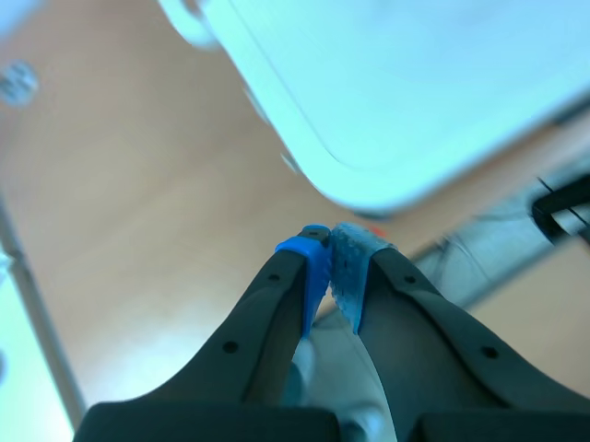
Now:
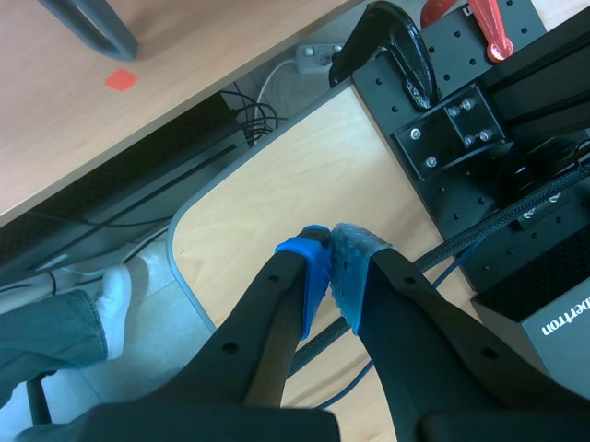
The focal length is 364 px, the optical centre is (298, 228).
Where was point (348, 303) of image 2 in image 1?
on the gripper
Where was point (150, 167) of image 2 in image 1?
hidden
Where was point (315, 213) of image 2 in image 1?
[554, 355]
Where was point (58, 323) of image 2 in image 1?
hidden
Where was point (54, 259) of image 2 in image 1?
hidden
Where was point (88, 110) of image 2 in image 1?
hidden
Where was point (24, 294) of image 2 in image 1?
hidden
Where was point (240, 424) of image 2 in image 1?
on the gripper
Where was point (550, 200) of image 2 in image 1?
out of view
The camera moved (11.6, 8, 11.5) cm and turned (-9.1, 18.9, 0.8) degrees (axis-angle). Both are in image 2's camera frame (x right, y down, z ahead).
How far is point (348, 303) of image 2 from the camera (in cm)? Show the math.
In image 1: it moves with the camera, so can't triangulate
Estimated depth ≈ 11.5 cm
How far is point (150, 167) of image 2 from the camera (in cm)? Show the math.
In image 1: hidden, so can't triangulate
Estimated depth ≈ 48.8 cm
